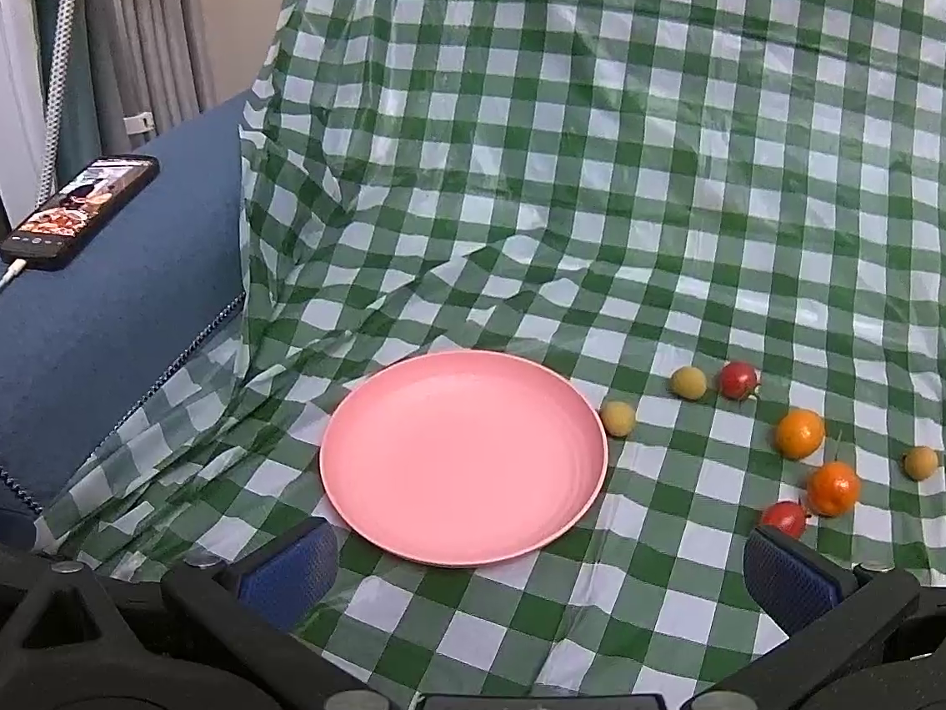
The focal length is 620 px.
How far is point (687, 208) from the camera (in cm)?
63.0
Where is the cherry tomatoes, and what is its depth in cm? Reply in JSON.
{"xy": [831, 490], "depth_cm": 39.5}
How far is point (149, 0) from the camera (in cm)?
73.2
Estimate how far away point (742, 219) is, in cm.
61.4
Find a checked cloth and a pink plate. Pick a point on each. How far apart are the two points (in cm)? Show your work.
Checked cloth: pixel (715, 156), depth ≈ 61.5 cm
Pink plate: pixel (465, 490), depth ≈ 41.6 cm
Gap in the image plane ≈ 39.0 cm
Depth gap = 61.5 - 41.6 = 19.9 cm
Straight-line distance = sqrt(gap in the image plane^2 + depth gap^2) = sqrt(39.0^2 + 19.9^2) = 43.8 cm
